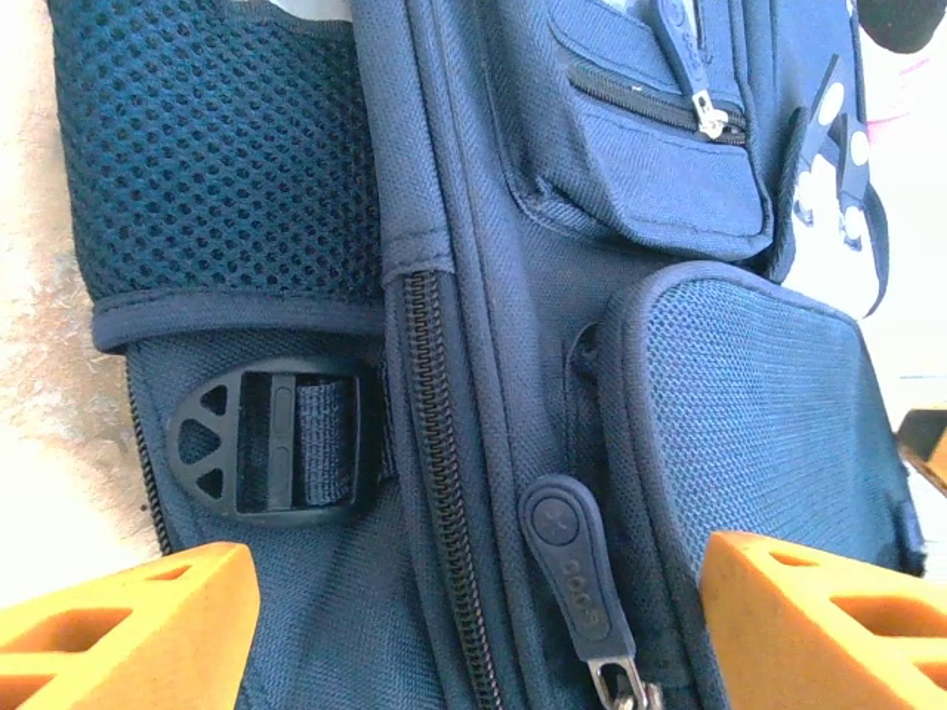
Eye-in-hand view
displacement to the main zipper at (422, 292), fingertip origin, gripper axes
That's 10 mm to the left, 39 mm up and 23 mm forward.

How much more must the gripper move forward for its fingers to be level with the backpack at (481, 299)?
Estimated 23 mm.

gripper cam: up or down to line up with the backpack at (481, 299)?
Up, in the camera frame.

